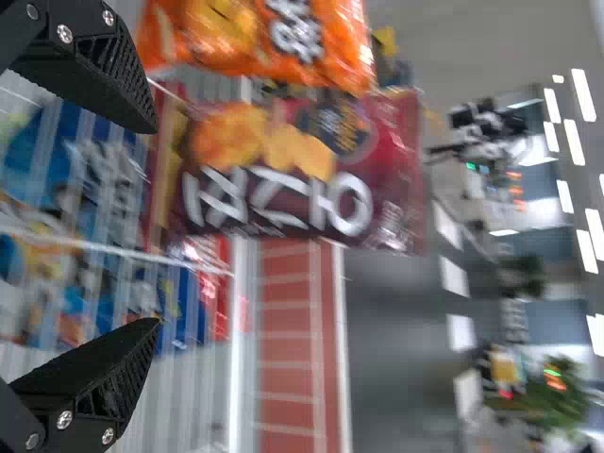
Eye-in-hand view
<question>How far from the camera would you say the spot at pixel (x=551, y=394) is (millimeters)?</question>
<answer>5497 millimeters.</answer>
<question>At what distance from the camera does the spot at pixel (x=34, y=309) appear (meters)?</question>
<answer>0.345 meters.</answer>
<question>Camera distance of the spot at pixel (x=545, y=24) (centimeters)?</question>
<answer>176.2 centimeters.</answer>
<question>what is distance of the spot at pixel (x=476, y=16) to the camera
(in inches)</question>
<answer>68.5 inches.</answer>
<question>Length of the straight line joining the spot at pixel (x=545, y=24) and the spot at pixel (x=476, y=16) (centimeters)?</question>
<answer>34.1 centimeters.</answer>
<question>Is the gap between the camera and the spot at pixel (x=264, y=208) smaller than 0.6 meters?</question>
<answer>Yes.</answer>
